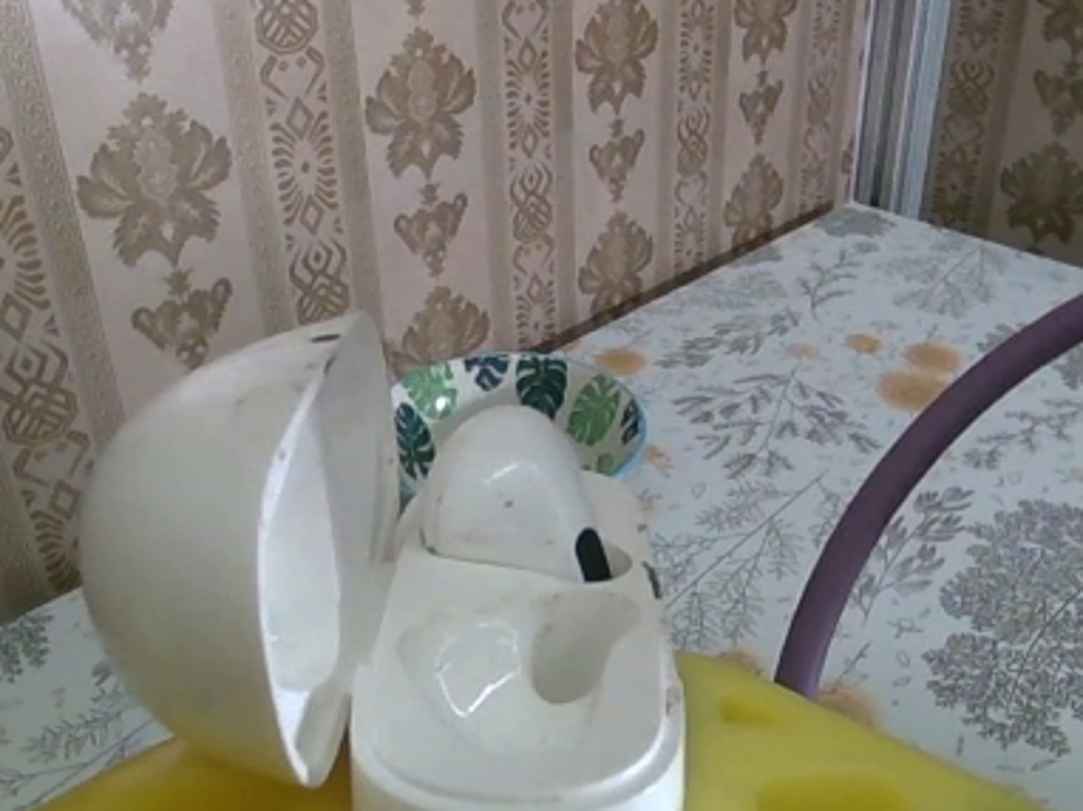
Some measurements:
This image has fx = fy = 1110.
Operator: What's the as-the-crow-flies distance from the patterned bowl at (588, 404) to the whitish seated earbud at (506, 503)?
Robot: 432 mm.
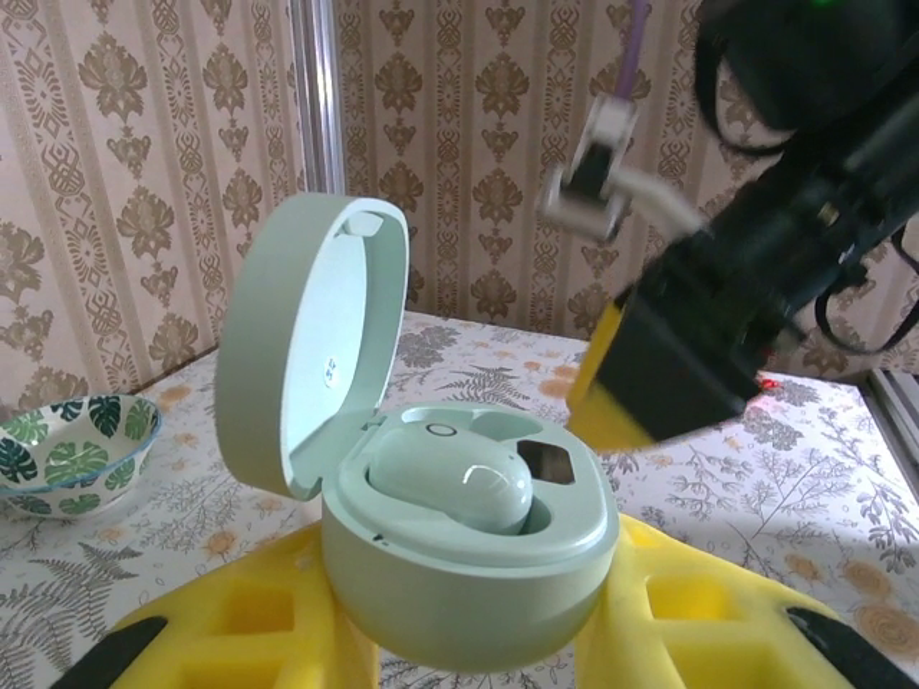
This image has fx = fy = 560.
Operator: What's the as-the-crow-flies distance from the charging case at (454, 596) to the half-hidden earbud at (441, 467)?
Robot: 16 mm.
